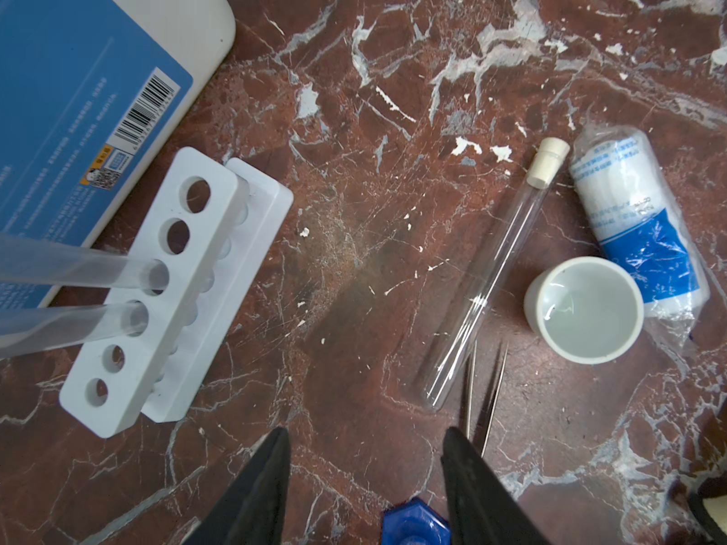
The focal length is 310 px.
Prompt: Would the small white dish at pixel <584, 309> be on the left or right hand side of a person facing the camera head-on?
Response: left

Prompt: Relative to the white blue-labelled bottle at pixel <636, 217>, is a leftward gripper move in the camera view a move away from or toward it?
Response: away from

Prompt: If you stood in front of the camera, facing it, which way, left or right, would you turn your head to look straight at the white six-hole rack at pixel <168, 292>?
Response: right

